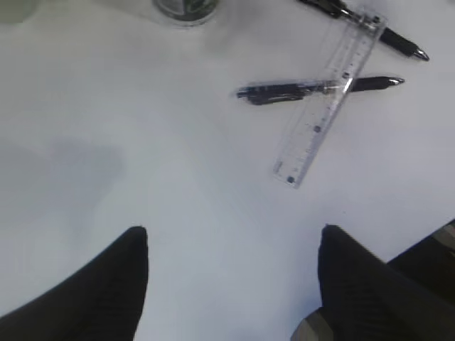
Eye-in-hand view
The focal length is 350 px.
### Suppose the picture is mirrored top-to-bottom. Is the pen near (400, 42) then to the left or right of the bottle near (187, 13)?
Right.

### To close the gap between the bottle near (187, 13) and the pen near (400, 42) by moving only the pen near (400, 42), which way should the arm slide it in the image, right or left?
Left.

